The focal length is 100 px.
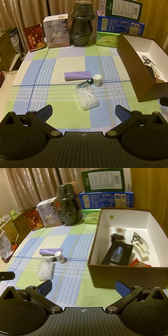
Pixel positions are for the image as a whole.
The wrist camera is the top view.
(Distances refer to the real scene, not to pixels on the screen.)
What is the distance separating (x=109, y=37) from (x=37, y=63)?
423 mm

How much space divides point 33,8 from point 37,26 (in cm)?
107.1

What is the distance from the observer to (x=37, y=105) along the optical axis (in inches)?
12.30

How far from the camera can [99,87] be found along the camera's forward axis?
0.37 meters

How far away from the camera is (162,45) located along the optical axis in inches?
29.13

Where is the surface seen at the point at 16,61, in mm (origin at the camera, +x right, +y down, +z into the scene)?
(-911, -298, 1058)

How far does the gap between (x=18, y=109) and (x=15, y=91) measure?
0.09m

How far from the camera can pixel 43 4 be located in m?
0.90

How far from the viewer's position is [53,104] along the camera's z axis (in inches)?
12.55

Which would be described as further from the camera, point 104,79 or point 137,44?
point 137,44

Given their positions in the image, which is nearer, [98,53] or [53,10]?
[98,53]

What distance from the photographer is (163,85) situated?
0.781ft

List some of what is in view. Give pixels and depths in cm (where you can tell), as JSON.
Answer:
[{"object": "purple tube", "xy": [77, 76], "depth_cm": 37.4}, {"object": "clear floss-pick box", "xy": [87, 97]}, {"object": "small white bottle", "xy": [97, 80], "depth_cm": 33.9}, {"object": "checked counter", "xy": [73, 116], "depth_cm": 29.3}]

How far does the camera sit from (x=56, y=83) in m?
0.38

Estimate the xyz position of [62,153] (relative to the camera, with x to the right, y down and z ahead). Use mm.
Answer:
(-12, 39, 42)

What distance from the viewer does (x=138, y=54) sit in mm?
509

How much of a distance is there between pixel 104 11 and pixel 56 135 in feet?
1.88

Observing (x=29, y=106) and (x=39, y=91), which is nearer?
(x=29, y=106)
